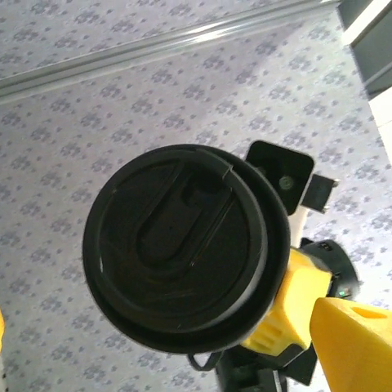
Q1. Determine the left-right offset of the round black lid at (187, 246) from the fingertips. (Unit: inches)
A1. Right 0.5in

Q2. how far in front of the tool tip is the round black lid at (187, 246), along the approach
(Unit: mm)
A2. Approx. 31mm

